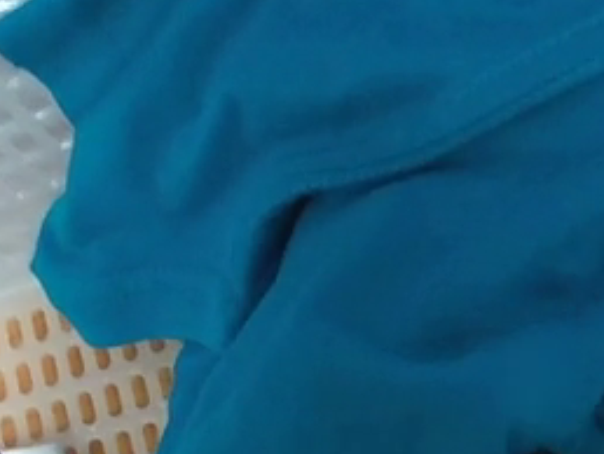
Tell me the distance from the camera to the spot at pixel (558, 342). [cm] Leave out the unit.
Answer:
14.5
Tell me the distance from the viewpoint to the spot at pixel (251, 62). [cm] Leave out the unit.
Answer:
19.6
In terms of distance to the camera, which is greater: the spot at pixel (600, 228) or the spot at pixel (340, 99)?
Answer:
spot at pixel (340, 99)
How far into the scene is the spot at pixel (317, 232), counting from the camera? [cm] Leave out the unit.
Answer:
17.3
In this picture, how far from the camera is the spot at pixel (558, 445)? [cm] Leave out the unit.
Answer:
14.4
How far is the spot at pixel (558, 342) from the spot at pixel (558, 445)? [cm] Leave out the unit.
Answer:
1.7
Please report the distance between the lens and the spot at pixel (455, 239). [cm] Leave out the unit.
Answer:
15.7
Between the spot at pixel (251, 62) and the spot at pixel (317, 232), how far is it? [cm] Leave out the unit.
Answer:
4.4
